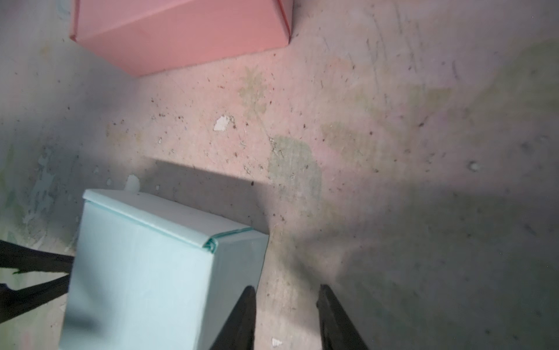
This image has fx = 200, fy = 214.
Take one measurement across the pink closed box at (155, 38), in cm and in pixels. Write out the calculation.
Physical size ≈ 15.5 cm
Edge pixels: (70, 38), (291, 38)
Size in pixels = 291 − 70 = 221 px
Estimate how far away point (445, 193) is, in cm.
9.5
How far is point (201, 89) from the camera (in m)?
0.15
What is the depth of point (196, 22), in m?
0.12
